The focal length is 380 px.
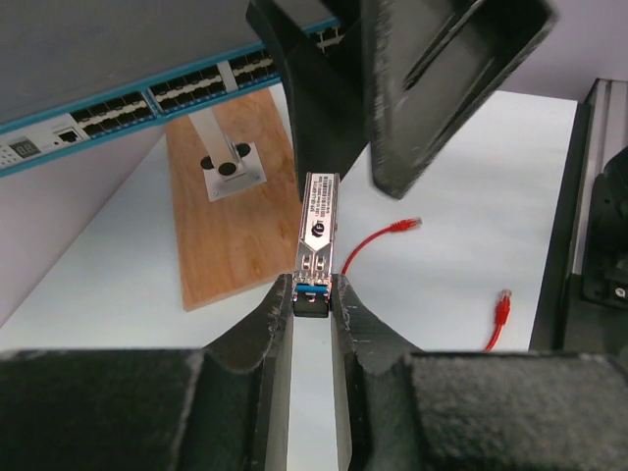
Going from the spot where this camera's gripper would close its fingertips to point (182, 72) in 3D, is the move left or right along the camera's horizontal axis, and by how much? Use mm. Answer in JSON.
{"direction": "left", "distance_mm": 108}

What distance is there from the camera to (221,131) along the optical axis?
1.736 feet

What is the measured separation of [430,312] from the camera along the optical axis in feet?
1.59

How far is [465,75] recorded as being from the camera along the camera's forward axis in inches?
5.65

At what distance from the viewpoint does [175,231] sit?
0.61m

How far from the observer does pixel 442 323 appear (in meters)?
0.47

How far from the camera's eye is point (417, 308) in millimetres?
489

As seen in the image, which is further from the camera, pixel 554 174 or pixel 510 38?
pixel 554 174

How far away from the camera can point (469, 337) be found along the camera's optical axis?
46.1cm

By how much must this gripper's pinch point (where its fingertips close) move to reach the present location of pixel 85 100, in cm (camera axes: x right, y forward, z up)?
(-18.2, 15.2, 12.7)

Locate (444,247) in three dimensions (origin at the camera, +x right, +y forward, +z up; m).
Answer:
(0.175, 0.527, -0.013)

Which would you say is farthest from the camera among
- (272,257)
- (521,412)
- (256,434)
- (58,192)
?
(58,192)

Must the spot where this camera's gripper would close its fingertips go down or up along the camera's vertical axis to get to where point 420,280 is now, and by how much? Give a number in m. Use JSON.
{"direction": "down", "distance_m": 0.038}

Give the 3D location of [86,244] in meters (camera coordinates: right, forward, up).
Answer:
(-0.386, 0.636, -0.011)

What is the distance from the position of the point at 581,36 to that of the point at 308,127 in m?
0.66

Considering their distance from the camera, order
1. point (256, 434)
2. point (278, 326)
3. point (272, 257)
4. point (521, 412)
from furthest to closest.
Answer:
point (272, 257) > point (278, 326) > point (256, 434) > point (521, 412)

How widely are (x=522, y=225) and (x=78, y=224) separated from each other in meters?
0.70

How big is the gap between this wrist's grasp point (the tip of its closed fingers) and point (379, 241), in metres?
0.41

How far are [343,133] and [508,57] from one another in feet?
0.23

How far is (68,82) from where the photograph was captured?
0.32 m

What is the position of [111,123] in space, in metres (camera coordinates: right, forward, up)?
(-0.177, 0.326, 0.099)

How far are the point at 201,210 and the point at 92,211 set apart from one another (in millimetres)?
207

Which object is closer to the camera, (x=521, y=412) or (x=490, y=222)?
(x=521, y=412)

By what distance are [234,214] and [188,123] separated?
263 millimetres

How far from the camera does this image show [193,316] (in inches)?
21.07

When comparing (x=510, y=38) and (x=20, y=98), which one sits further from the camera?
(x=20, y=98)

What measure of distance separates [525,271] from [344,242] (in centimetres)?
24.1
